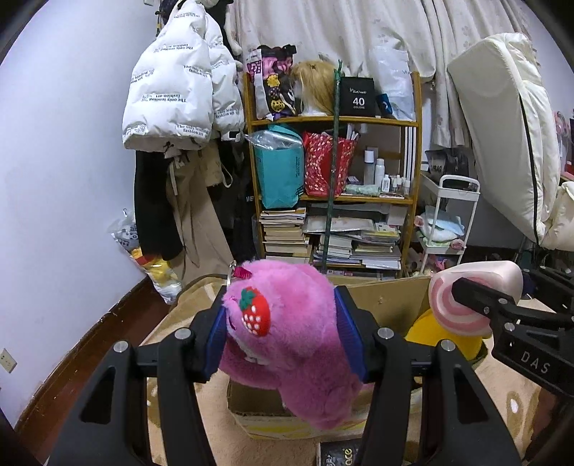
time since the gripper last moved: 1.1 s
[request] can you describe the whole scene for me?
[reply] it's a cluttered room with a fluffy pink plush toy between dark gripper jaws, in front of an open cardboard box. behind it there's a wooden shelf packed with bags, bottles and stacks of books or magazines. a white puffy jacket hangs to the left and a small white cart stands to the right.
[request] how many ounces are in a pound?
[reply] there are 16 ounces in a pound.
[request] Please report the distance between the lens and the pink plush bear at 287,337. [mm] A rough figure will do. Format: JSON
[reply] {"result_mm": 81}
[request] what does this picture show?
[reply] a gripper's dark jaws are around a fluffy pink plush toy in front of an open cardboard box, with a cluttered shelf behind it.
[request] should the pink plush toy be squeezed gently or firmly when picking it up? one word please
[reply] gently
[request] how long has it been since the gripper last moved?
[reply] it's been 1.1 seconds since the gripper last moved.
